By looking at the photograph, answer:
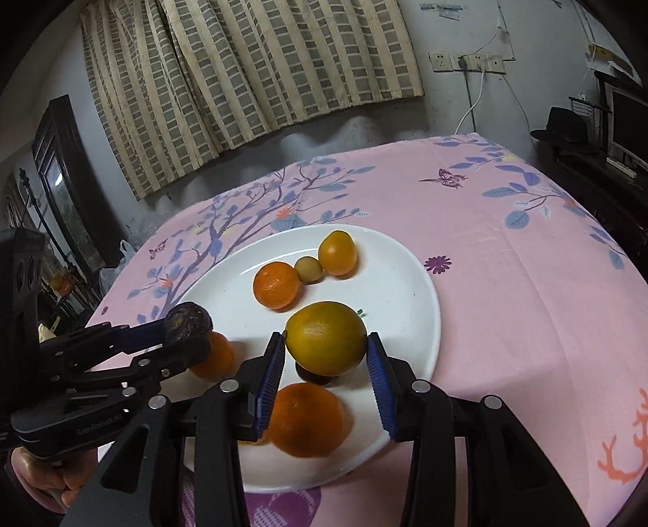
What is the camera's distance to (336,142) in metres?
0.898

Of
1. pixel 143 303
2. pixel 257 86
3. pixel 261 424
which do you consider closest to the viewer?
pixel 261 424

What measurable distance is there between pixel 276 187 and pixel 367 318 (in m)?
0.391

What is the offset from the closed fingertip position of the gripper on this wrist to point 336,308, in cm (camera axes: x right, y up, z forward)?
(0.4, 2.1, -1.3)

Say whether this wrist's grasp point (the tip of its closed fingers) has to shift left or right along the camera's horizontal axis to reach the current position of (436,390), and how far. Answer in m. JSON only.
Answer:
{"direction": "right", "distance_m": 0.037}

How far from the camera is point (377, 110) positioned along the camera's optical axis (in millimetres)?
792

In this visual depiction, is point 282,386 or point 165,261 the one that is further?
point 165,261

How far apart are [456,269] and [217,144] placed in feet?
3.067

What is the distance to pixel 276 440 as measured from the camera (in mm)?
114

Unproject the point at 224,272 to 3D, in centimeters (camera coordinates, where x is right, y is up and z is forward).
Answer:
(-11.8, 0.5, 27.7)

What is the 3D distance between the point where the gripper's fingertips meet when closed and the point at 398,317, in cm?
7.5

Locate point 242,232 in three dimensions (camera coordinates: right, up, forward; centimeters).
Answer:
(-13.5, 7.1, 38.8)

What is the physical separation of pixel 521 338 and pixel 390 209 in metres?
0.229

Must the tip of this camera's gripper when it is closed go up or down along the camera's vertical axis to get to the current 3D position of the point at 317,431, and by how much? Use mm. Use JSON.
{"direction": "down", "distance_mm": 42}

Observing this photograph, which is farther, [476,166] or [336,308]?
[476,166]

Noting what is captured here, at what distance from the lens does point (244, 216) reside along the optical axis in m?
0.430

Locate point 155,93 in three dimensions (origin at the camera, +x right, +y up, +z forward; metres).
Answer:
(-0.690, 0.742, 0.624)

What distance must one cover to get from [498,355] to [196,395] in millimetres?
240

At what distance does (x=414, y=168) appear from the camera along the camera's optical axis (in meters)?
0.384

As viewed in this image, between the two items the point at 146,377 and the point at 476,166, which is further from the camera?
the point at 476,166

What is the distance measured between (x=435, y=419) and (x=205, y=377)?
18.3 centimetres

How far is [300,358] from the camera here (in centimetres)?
11.3

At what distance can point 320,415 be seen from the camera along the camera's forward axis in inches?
4.47

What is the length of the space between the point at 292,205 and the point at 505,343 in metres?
0.354

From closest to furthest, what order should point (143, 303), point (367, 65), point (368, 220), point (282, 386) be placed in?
point (282, 386)
point (368, 220)
point (143, 303)
point (367, 65)

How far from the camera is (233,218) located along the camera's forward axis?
1.439 ft

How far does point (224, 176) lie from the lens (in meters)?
1.012
